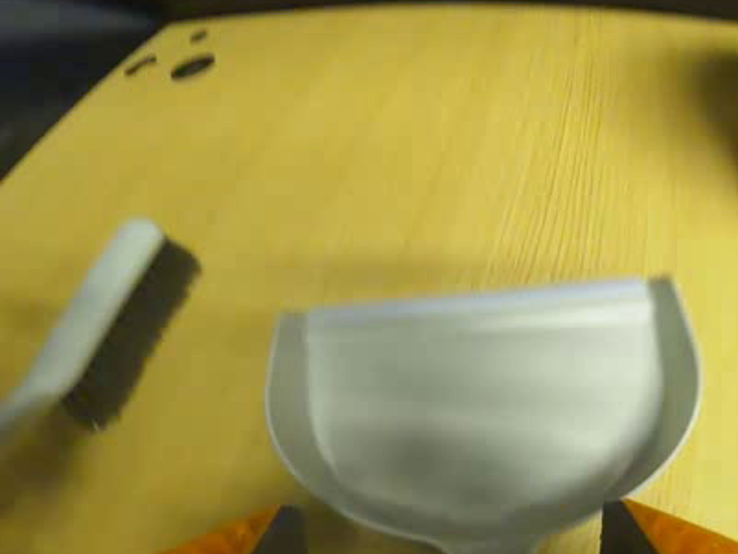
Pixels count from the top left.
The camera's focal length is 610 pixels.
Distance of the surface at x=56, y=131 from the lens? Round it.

Maybe 22 in.

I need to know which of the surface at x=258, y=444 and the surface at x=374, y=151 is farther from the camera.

That would be the surface at x=374, y=151.

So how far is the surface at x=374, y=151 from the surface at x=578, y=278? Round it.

Straight line: 7 in.

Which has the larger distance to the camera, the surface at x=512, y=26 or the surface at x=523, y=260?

The surface at x=512, y=26 lies farther out.

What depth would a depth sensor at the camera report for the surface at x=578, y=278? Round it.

That's 11 in.

